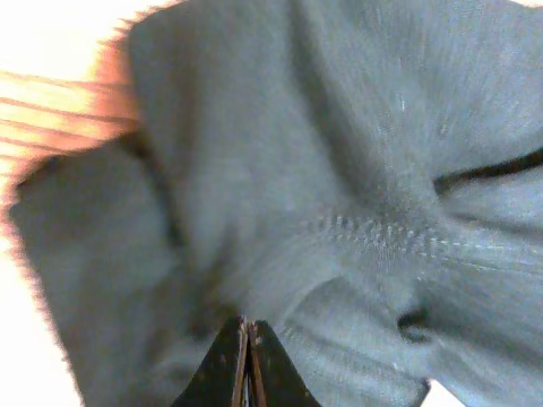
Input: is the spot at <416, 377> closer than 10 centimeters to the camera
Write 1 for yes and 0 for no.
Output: 0
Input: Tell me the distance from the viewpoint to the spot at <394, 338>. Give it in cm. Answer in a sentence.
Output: The spot at <394, 338> is at a depth of 13.0 centimeters.
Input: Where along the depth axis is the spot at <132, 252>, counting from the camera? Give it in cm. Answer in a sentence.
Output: The depth of the spot at <132, 252> is 12.2 centimeters.
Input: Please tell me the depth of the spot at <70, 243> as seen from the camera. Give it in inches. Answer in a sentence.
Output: The camera is separated from the spot at <70, 243> by 4.8 inches.
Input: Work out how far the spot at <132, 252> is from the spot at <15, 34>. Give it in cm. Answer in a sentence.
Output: The 3D distance between the spot at <132, 252> and the spot at <15, 34> comes to 8.8 centimeters.
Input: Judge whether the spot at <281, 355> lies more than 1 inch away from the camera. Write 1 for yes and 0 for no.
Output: 1
